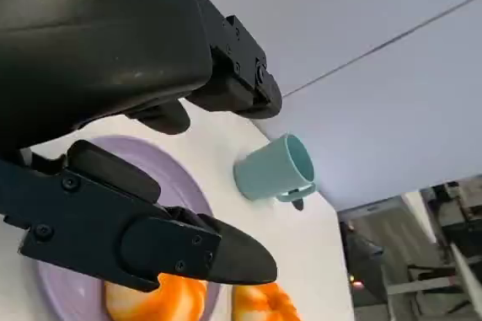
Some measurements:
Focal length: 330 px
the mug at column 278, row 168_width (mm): 118
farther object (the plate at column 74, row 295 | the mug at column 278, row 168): mug
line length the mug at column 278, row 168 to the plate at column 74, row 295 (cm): 30
